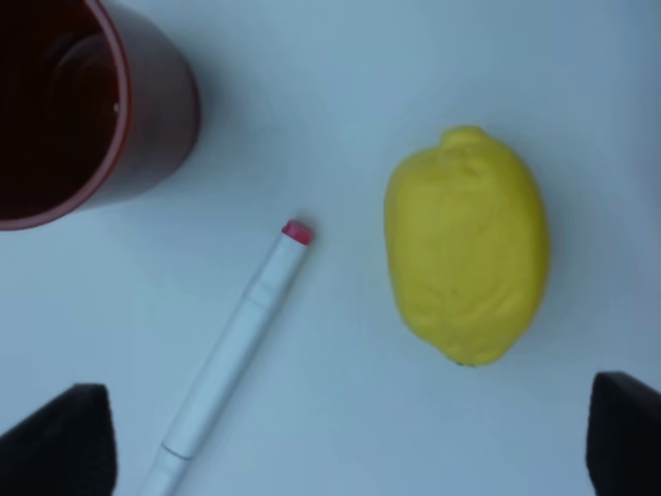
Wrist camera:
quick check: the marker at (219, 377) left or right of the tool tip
Left

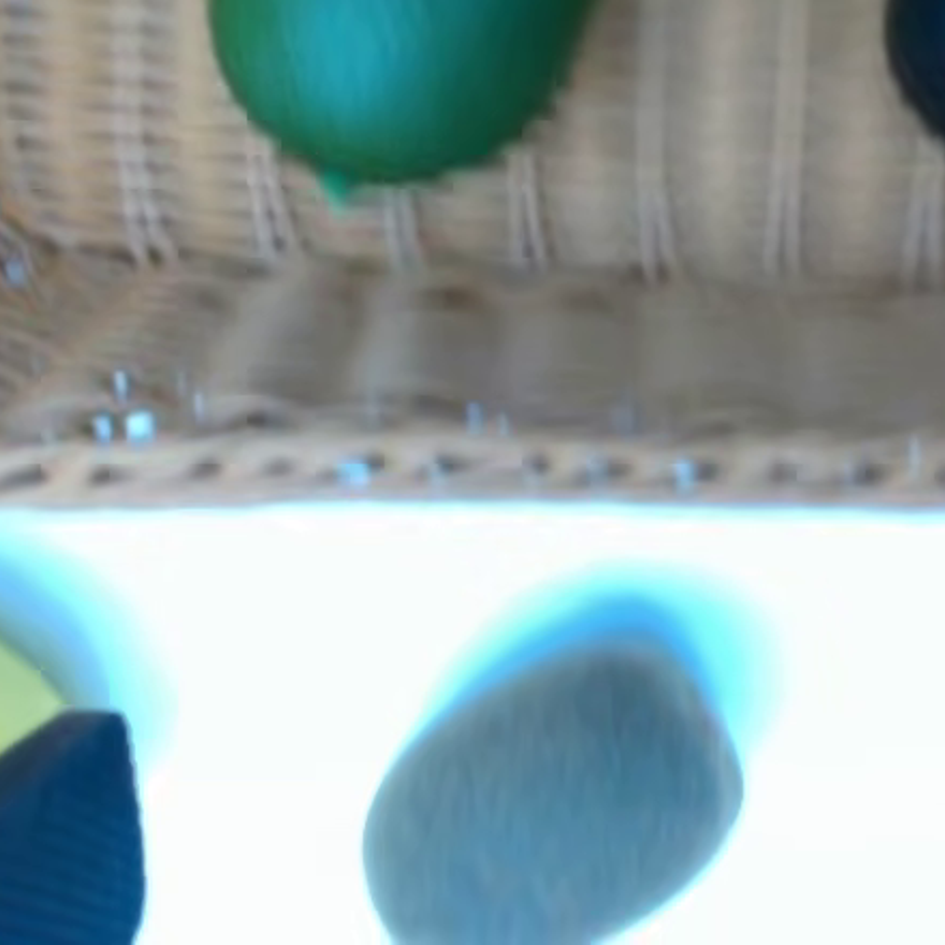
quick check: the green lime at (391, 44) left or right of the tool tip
Left

